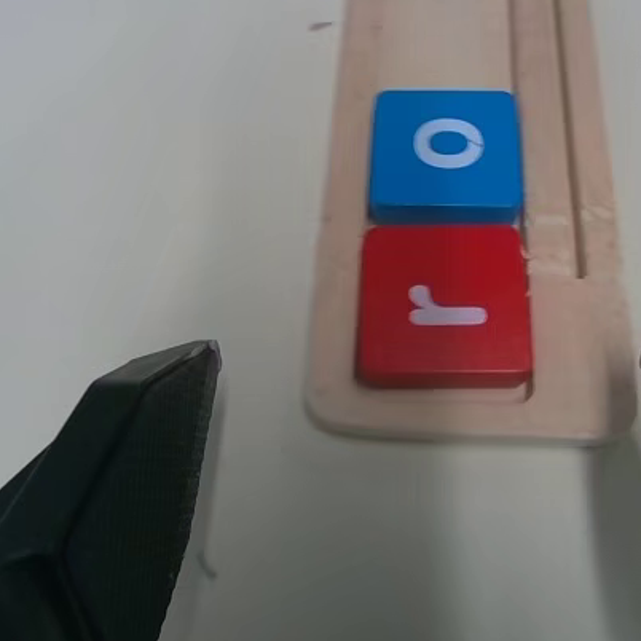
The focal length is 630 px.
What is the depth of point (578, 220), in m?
0.13
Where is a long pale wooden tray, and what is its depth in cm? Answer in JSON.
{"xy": [458, 2], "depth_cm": 15.8}
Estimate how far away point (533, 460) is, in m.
0.11
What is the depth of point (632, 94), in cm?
14.8
